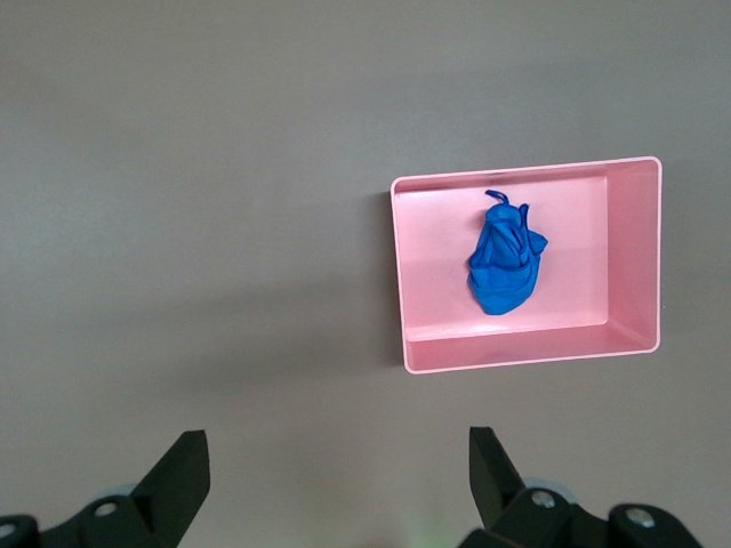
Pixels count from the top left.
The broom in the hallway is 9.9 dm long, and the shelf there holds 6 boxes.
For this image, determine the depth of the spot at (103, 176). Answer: 0.608 meters.
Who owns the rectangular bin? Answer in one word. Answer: Unknown
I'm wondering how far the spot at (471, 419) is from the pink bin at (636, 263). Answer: 0.321 meters.
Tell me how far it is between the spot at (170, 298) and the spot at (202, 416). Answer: 0.185 meters.
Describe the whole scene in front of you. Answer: A rectangular pink bin sits on a plain grey surface, with a crumpled blue item that looks like fabric inside it. Two dark gripper fingers reach in from the bottom edge of the view, and soft shadows fall across the surface.
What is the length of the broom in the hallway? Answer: 9.9 dm
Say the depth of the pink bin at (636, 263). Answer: 0.581 meters.
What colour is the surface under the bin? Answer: Grey
